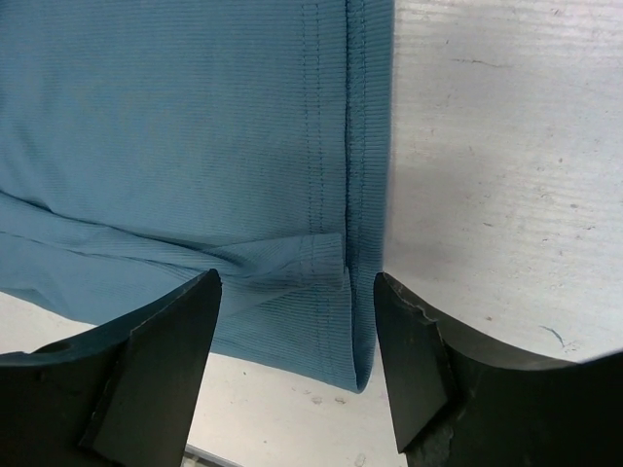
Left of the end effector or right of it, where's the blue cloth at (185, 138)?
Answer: Left
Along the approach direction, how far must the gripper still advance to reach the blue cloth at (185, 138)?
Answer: ~6.7cm
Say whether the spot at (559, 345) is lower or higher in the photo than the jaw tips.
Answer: Lower
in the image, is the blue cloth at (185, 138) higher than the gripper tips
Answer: Yes
